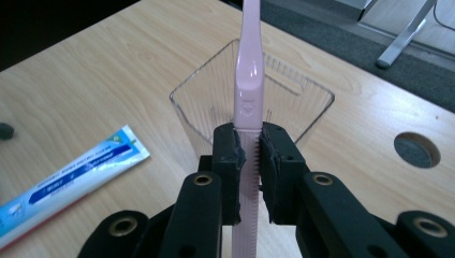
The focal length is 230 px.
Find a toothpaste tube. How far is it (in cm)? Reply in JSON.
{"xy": [120, 152], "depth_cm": 28.0}
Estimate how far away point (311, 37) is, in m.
1.314
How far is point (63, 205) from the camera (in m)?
0.246
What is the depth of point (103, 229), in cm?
5.5
